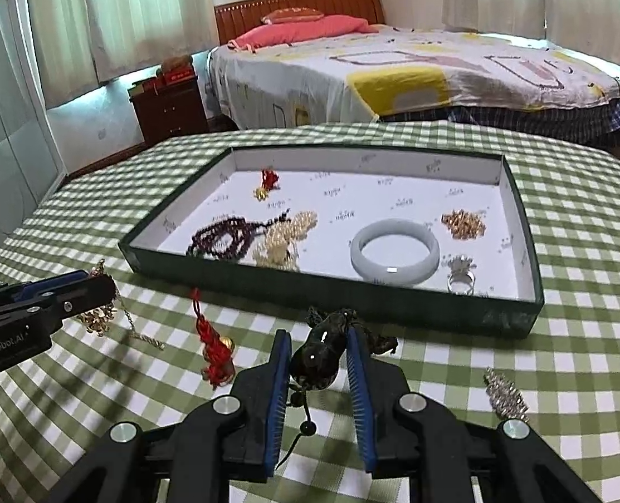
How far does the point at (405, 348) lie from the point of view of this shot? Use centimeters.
19.7 cm from the camera.
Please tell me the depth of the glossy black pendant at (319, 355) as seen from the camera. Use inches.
That's 4.7 in.
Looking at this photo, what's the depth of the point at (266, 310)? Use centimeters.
Depth: 23.9 cm.
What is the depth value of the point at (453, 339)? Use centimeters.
About 19.5 cm from the camera.
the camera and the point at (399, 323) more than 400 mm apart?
No
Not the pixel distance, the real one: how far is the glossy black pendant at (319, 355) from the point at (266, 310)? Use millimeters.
Roughly 124 mm.
